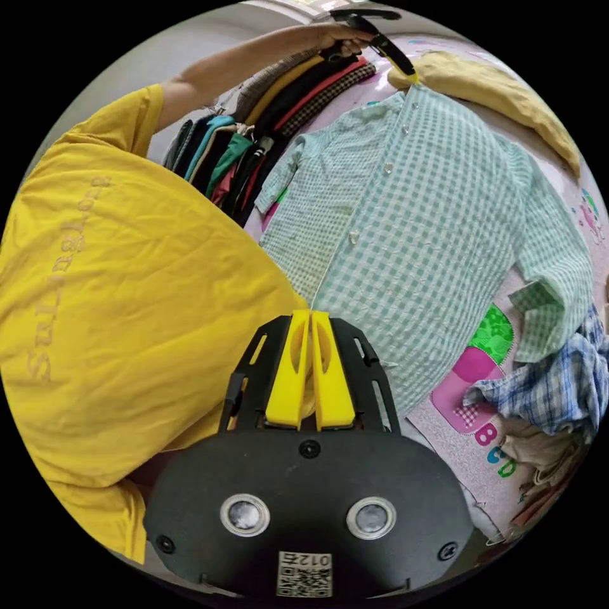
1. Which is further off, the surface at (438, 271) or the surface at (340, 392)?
surface at (438, 271)
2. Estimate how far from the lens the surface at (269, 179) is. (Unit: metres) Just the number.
0.586
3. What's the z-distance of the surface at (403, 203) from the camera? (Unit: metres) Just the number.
0.289
